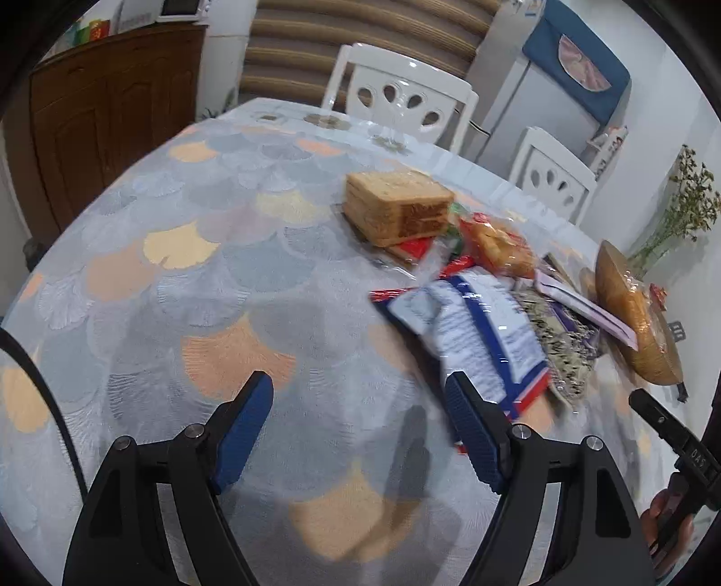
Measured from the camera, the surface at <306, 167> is 24.1 cm away.
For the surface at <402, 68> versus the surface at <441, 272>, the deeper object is the surface at <402, 68>.
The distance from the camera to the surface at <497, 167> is 96.4 cm.
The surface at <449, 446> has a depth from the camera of 12.4 cm.
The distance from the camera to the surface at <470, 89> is 49.6 cm.
